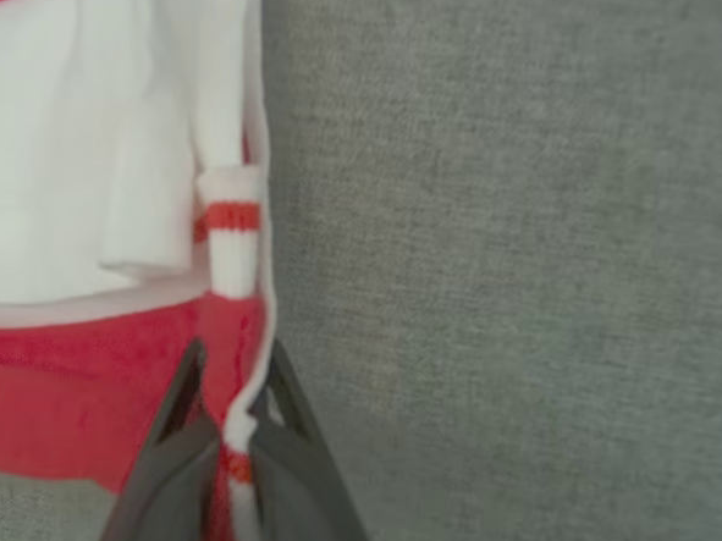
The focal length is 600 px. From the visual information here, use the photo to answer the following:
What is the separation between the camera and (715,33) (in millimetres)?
127

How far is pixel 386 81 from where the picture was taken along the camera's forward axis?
0.12m

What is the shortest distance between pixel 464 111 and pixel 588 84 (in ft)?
0.07

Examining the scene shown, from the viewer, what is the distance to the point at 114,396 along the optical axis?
119mm

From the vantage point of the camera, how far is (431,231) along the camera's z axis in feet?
0.42

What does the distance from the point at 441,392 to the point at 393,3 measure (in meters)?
0.08

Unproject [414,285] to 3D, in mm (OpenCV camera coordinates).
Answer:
(10, 3, 127)

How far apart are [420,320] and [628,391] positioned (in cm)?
4.1

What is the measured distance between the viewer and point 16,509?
127 millimetres

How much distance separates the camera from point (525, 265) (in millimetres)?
128

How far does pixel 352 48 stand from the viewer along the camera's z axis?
0.407ft

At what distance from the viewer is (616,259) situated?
0.13m

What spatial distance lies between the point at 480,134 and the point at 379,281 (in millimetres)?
34

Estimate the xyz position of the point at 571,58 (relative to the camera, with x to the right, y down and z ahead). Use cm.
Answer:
(3.8, -4.0, 12.6)

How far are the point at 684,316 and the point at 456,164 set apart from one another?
0.169ft

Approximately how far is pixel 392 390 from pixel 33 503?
0.290ft

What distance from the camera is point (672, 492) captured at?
13.2 cm

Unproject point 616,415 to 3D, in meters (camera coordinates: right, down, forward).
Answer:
(0.049, 0.029, 0.131)
